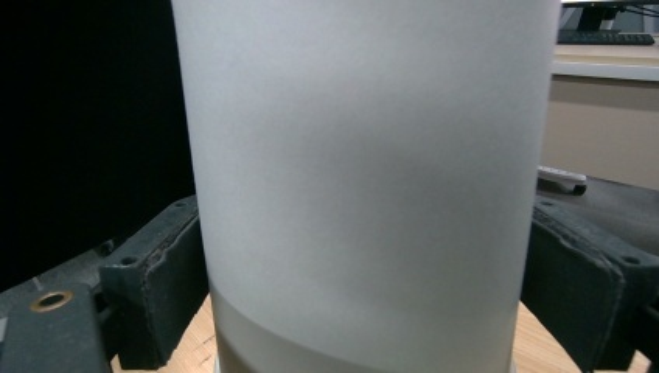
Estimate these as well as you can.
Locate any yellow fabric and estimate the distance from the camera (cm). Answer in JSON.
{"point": null, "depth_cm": null}
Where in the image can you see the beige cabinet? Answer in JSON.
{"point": [606, 117]}
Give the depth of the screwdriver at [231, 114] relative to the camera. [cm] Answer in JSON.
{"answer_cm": null}
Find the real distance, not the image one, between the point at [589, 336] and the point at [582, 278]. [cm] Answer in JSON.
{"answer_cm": 1.2}
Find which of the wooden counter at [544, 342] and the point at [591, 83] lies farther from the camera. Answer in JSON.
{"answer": "point at [591, 83]"}
